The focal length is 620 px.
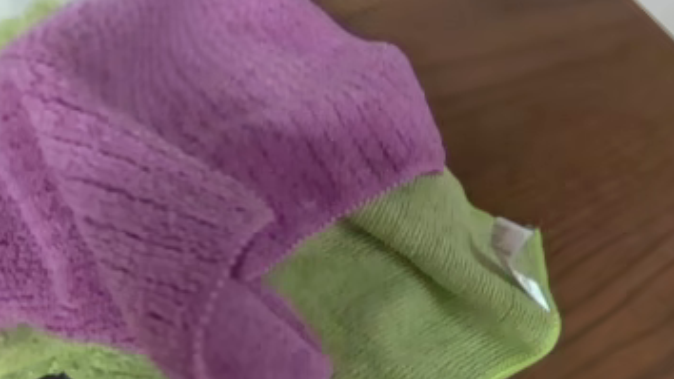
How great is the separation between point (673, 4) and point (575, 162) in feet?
1.673

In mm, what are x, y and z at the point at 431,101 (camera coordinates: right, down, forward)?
(49, -45, 316)

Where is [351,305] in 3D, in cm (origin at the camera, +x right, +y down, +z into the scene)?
(0.5, 3.9, 20.8)

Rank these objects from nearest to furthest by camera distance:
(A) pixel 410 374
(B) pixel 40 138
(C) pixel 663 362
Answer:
(B) pixel 40 138
(A) pixel 410 374
(C) pixel 663 362

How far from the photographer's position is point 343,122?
0.223m

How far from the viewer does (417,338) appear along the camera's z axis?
20.7 cm

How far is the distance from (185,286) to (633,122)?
0.809ft

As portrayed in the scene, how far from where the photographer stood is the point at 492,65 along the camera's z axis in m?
0.324

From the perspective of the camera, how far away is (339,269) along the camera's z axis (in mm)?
214

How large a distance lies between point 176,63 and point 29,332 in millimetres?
104

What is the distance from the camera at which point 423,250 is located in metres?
0.217

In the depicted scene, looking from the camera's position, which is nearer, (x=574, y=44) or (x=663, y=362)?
(x=663, y=362)

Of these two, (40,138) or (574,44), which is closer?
(40,138)

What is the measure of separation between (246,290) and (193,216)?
23mm

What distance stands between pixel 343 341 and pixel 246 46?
127 mm

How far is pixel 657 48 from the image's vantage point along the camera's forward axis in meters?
0.321

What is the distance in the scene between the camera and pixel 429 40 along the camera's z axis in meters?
0.335

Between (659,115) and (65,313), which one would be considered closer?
(65,313)

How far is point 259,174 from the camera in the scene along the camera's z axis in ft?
0.688

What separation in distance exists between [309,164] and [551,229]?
0.126 m

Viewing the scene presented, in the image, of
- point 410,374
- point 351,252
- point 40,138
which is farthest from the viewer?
point 351,252

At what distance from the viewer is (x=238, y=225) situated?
5.84 inches

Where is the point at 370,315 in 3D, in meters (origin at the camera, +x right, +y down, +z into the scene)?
(0.012, 0.042, 0.206)
